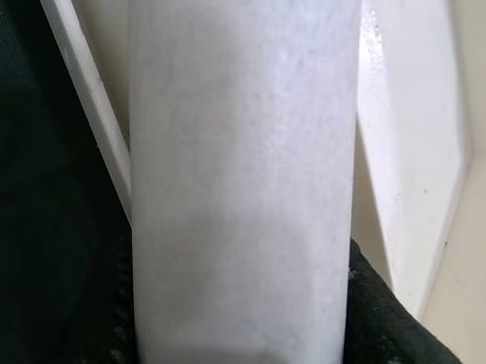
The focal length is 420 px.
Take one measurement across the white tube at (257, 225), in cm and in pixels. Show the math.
Actual size ≈ 3.3 cm
Endpoints: (133, 225), (349, 225)
Size in the image = 349 - 133 = 216 px
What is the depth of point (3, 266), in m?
0.137
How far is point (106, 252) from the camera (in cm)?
7.7
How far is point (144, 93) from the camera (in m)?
0.060
